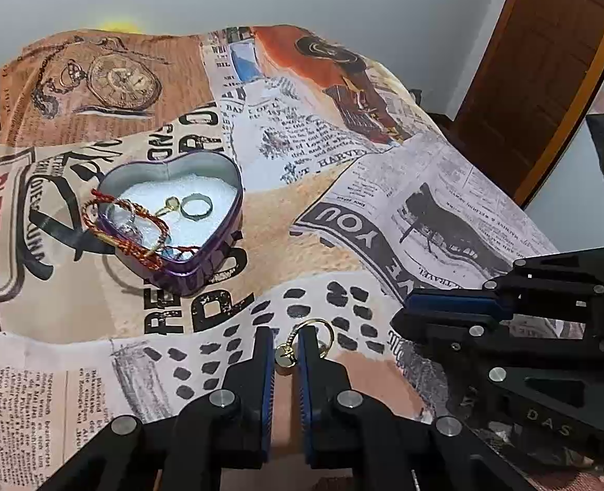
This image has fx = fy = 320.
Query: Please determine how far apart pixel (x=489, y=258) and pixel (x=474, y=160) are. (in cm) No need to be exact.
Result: Approximately 199 centimeters.
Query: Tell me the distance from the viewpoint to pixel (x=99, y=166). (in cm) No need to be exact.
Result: 24 centimeters from the camera.
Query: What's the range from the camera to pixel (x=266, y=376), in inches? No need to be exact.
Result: Around 4 inches.
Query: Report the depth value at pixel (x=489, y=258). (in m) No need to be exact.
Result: The depth is 0.23 meters.
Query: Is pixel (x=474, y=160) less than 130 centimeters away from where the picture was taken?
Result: no
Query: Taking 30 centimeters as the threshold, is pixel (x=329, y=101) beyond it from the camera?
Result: yes
